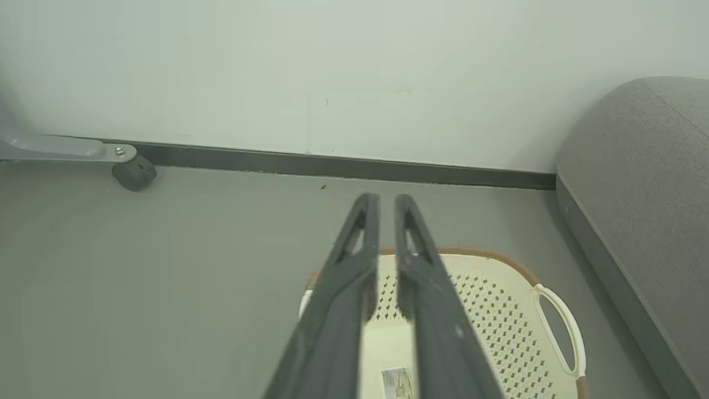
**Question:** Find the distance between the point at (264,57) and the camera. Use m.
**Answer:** Maybe 0.616m.

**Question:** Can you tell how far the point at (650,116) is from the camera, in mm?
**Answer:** The camera is 548mm from the point at (650,116).

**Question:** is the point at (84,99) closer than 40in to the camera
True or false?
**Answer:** True

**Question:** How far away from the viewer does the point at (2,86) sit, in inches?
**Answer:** The depth is 24.5in.

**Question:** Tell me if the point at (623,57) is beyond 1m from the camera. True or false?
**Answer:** False

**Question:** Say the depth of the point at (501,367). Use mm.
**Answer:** It's about 520mm away.

